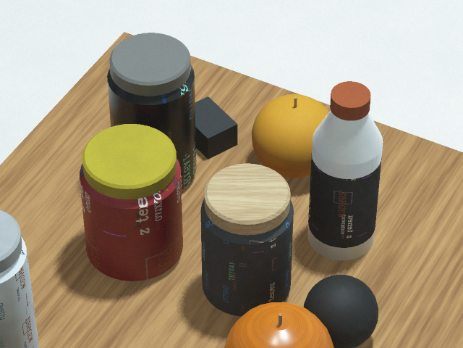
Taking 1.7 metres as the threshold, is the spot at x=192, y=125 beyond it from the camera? No.
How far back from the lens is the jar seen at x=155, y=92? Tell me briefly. Approximately 1.25 metres.
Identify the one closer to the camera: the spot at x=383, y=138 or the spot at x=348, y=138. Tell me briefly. Pretty sure it's the spot at x=348, y=138.
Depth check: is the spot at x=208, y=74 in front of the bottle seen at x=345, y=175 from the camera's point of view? No.
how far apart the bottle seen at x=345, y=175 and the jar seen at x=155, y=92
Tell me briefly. Just about 0.16 metres.
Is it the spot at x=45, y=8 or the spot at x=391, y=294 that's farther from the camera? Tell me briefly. The spot at x=45, y=8 sits farther back.
